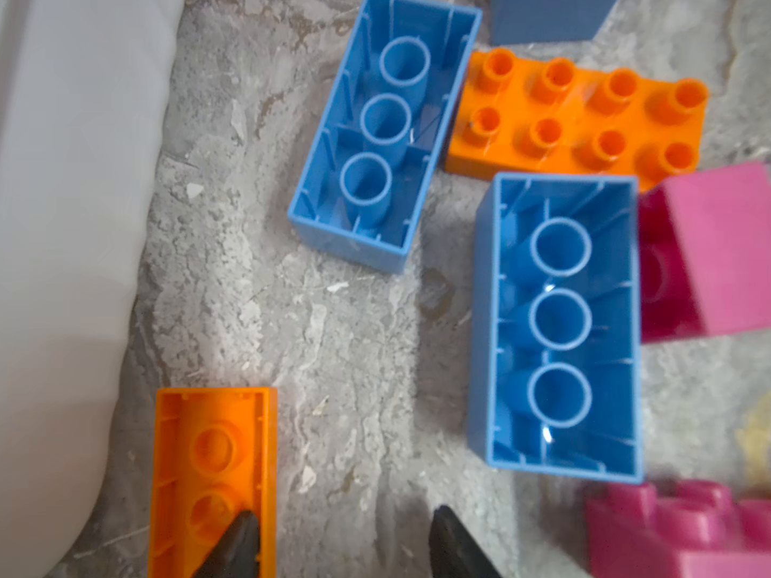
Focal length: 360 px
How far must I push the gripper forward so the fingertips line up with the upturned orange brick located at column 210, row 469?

1.0 cm.

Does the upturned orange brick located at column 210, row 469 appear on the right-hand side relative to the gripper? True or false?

False.

